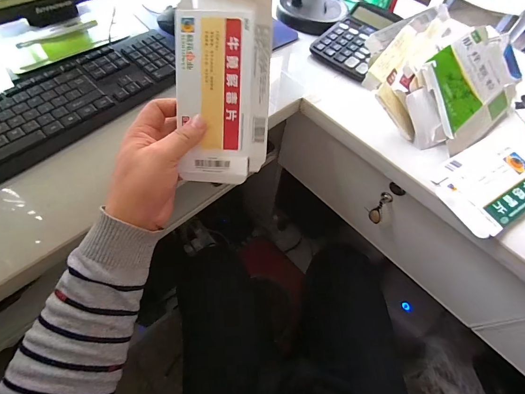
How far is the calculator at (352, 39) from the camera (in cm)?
49.2
